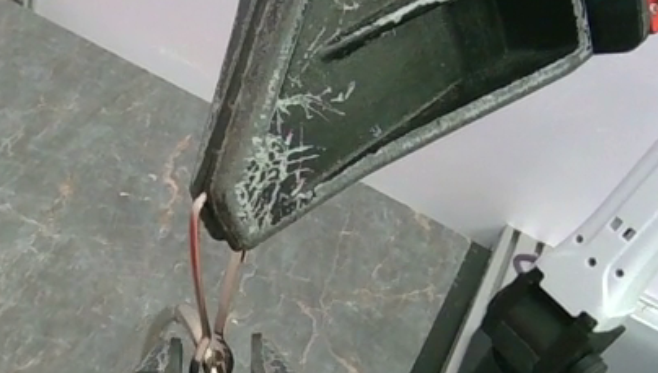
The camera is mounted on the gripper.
depth of the spot at <100, 276>
(in mm)
Answer: 585 millimeters
Which is farther away in this picture, the spot at <618, 269> or the spot at <70, 140>?
Answer: The spot at <70, 140>
I want to know how far the spot at <241, 238> is from the camera. (in mm)
Answer: 123 millimeters
Which is farther from the spot the photo was taken from, the spot at <250, 134> or the spot at <93, 134>?
Answer: The spot at <93, 134>
Give me the range from the camera to the spot at <515, 139>. (in mm)
Answer: 829 millimeters
